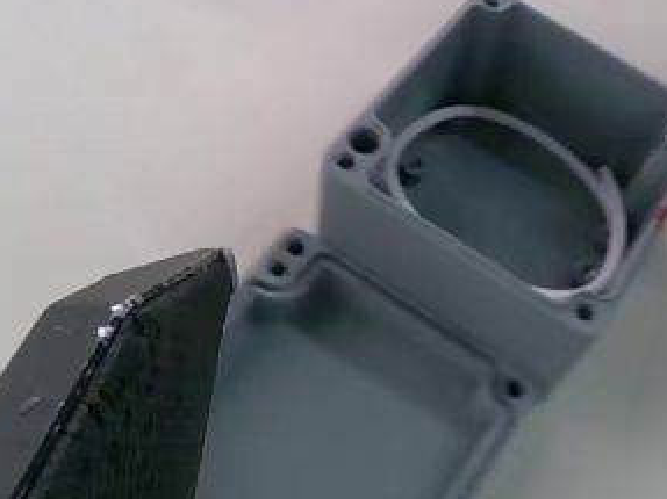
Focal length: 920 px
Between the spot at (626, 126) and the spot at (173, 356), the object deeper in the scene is the spot at (626, 126).
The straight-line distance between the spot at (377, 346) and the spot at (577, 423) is 0.051 m.
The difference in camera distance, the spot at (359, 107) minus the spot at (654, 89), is 0.042 m.
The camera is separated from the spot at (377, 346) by 0.217 m.
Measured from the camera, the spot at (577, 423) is 0.213 m away.
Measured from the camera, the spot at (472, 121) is 0.243 m away.
